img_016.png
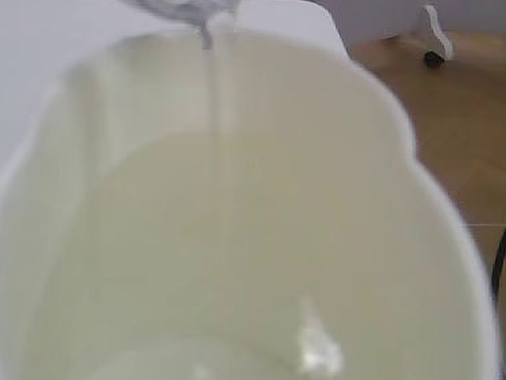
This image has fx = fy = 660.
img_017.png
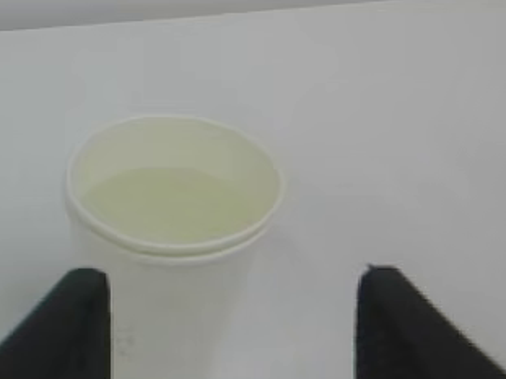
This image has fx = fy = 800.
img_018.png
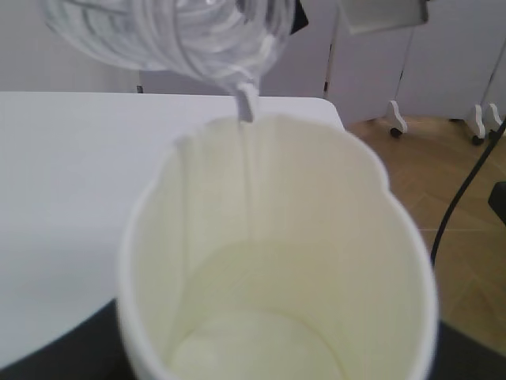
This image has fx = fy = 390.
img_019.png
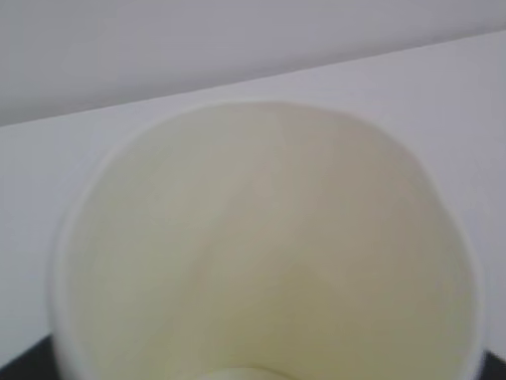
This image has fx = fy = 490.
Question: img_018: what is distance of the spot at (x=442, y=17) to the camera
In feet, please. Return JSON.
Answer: {"value_ft": 5.6}

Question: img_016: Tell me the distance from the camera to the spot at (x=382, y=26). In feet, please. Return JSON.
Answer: {"value_ft": 6.4}

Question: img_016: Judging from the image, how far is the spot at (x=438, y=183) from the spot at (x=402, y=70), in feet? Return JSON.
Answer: {"value_ft": 1.6}

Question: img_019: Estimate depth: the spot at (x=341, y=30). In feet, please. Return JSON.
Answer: {"value_ft": 1.6}

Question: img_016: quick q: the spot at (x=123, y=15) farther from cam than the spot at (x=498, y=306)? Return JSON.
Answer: {"value": false}

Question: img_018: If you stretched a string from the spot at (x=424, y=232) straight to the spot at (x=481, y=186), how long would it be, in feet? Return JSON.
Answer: {"value_ft": 1.4}

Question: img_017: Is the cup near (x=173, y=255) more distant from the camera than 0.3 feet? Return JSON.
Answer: {"value": true}

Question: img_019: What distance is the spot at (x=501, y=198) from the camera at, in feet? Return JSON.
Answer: {"value_ft": 1.0}

